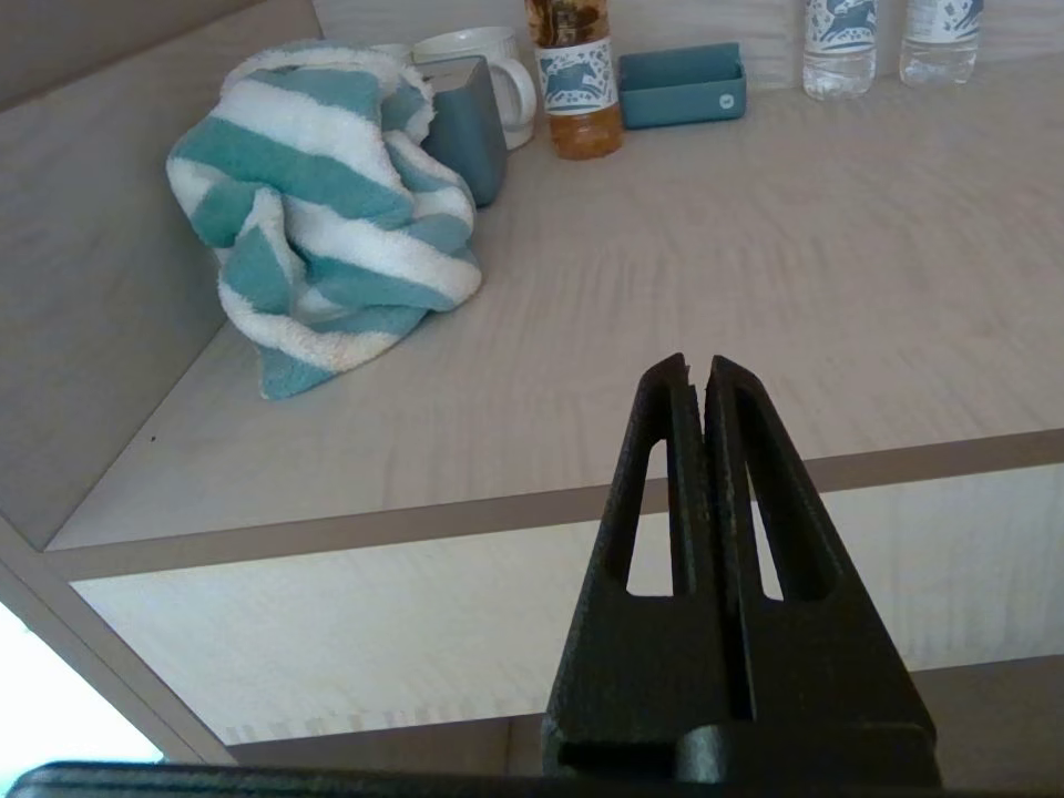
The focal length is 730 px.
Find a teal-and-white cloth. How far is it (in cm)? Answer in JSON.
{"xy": [327, 208], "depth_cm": 40.0}
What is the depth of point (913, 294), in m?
0.38
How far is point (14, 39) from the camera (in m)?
0.34
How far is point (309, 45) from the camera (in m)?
0.42
